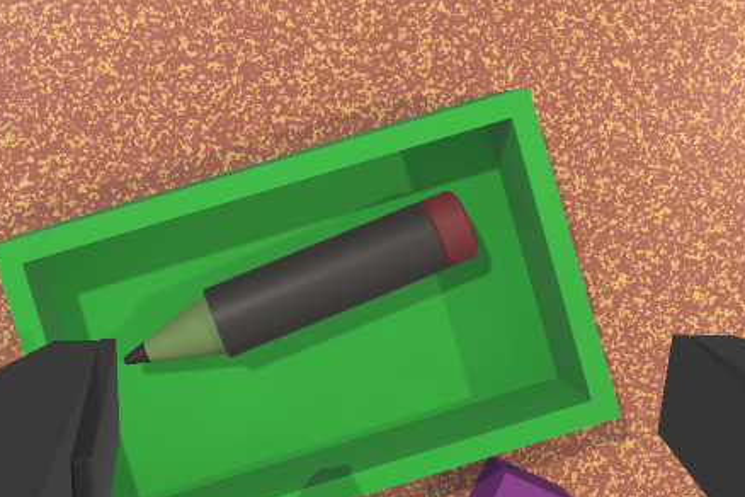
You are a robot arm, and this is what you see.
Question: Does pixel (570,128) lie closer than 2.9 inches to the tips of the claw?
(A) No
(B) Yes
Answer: A

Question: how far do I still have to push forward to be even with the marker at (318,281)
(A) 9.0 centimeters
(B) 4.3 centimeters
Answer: A

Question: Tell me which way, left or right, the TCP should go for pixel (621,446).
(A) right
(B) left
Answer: A

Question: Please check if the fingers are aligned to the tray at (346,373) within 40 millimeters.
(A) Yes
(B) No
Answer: B

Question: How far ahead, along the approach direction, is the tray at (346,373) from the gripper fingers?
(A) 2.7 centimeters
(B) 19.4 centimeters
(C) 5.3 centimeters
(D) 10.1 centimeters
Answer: D

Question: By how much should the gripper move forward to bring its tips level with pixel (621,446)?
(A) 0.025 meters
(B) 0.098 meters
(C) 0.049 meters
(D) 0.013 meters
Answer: B

